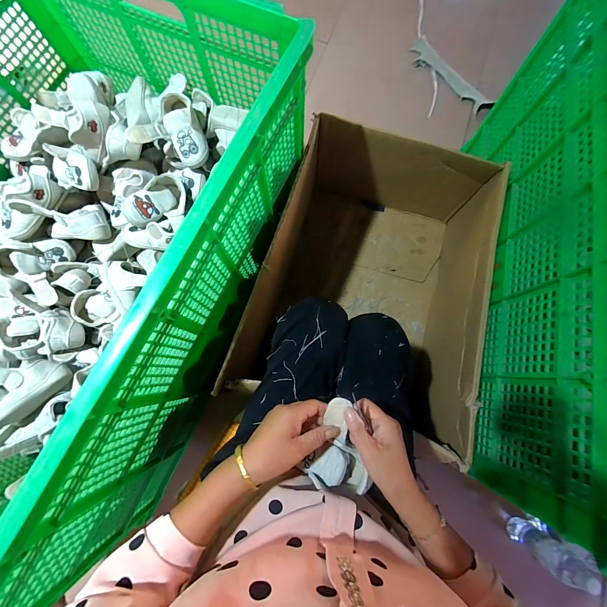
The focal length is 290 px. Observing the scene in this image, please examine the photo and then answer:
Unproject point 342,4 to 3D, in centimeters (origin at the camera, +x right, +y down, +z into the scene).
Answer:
(16.6, -127.1, 123.6)

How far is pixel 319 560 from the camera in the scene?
277mm

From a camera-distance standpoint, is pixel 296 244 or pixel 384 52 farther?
pixel 384 52

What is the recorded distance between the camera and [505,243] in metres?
0.642

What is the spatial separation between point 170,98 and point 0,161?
0.436 m

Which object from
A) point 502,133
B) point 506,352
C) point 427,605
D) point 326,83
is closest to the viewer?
point 427,605

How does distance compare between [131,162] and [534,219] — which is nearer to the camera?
[534,219]

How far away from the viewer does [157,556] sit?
29.0 cm

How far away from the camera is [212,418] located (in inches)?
33.06

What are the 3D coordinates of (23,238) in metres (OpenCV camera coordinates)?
(-0.601, -0.139, 0.624)

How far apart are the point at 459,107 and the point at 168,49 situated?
40.71 inches

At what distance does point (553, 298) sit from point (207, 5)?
773mm

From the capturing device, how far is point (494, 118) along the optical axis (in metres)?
0.834

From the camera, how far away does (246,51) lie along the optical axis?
21.27 inches

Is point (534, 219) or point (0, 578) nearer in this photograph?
point (0, 578)

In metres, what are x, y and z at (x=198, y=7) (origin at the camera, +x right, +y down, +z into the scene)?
(-0.183, -0.517, 0.509)

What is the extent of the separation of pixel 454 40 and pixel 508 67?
1.480 ft

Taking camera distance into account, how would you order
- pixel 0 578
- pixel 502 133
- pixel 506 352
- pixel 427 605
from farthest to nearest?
pixel 502 133, pixel 506 352, pixel 0 578, pixel 427 605

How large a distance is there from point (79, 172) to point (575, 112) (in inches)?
39.11

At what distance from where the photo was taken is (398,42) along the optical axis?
45.18 inches

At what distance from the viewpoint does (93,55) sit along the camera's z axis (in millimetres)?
722

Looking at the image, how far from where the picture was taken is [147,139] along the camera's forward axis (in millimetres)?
601

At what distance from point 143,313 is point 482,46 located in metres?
1.743
